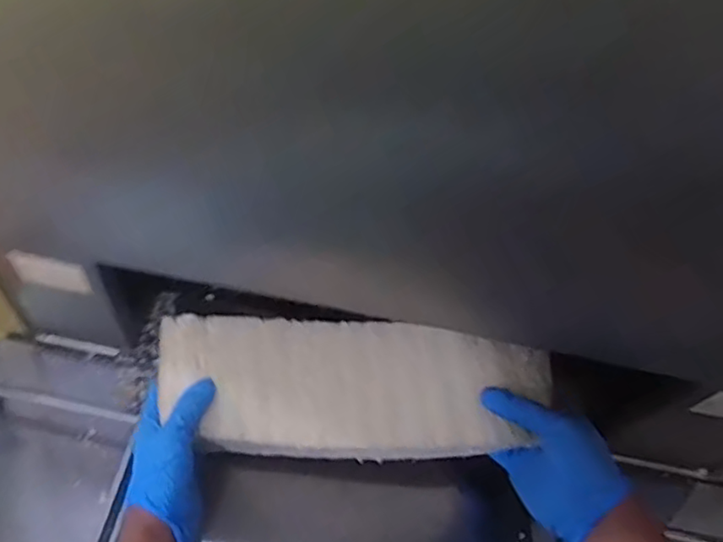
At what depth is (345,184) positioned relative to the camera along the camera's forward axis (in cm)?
56.6

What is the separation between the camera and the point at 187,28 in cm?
48.2

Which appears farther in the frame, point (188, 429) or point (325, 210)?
point (325, 210)

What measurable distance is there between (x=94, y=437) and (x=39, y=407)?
0.197 ft

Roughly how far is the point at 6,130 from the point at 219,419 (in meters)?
0.241

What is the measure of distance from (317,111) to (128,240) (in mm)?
185

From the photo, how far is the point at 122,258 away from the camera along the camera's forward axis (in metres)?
0.461

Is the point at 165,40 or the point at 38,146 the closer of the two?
the point at 38,146

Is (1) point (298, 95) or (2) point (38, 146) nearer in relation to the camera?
(2) point (38, 146)

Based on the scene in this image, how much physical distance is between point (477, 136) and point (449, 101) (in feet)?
0.106

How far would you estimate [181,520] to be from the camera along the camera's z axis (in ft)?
1.428

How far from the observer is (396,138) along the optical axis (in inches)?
21.64

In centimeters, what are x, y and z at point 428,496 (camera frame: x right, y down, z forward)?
(6.1, 21.1, 60.0)

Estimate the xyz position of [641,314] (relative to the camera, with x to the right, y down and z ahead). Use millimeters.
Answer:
(195, 36, 506)

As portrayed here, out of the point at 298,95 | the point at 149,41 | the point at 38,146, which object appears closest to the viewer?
the point at 38,146

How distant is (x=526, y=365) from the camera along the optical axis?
525mm

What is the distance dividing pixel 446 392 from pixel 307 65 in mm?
268

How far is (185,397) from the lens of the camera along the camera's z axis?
1.531 feet

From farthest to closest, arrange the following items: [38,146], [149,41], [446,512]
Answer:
[446,512]
[149,41]
[38,146]

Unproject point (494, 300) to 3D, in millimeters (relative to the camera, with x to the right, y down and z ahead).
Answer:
(104, 28, 560)

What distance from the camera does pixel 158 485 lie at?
1.409 ft

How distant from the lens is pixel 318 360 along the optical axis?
0.501 metres

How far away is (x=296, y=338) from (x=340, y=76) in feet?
0.655
